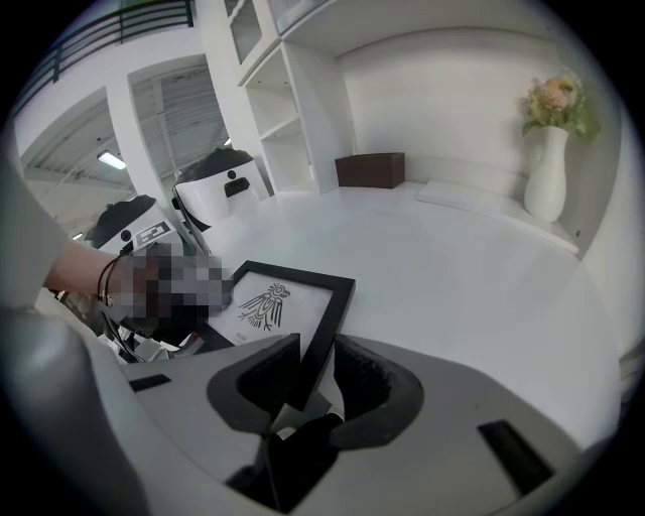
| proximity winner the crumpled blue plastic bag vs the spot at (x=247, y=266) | No crumpled blue plastic bag in this image |
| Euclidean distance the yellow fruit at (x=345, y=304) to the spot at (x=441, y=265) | Not in frame |
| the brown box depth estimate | 40.3 centimeters |
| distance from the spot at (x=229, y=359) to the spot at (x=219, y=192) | 94.1 centimeters |
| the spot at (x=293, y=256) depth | 23.5 centimeters |
